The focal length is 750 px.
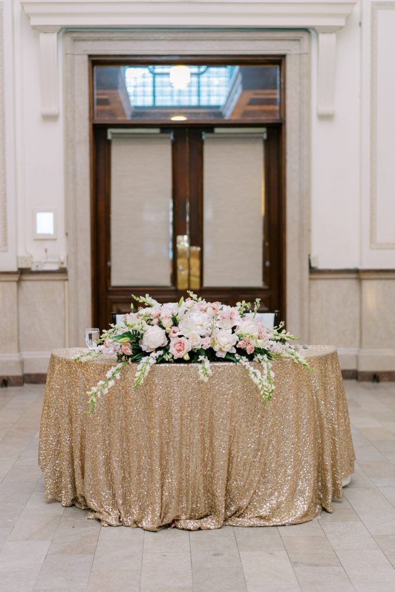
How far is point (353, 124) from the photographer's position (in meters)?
7.34

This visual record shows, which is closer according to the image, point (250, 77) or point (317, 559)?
point (317, 559)

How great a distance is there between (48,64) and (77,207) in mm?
1373

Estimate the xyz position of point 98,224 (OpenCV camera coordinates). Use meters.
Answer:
(-1.00, -0.73, 7.55)

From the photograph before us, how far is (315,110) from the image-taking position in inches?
287

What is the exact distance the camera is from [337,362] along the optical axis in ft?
12.9

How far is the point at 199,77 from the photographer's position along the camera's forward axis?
7379mm

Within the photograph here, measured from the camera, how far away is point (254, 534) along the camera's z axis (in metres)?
3.46

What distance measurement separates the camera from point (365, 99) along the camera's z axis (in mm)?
7270

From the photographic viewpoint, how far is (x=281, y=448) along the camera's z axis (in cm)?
361

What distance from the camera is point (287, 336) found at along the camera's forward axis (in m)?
3.67

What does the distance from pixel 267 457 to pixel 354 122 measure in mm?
4640

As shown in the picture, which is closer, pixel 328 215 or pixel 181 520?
pixel 181 520

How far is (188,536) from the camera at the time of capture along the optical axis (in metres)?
3.43

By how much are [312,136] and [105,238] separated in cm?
229

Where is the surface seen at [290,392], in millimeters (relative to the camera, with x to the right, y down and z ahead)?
(448, 467, 3617)

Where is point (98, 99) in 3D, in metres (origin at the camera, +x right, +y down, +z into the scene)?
(-0.98, -1.94, 7.36)

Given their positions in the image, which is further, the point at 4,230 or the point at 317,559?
the point at 4,230

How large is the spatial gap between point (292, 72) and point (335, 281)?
2.09 meters

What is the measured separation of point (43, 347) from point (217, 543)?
14.2ft

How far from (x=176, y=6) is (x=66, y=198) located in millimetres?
2086
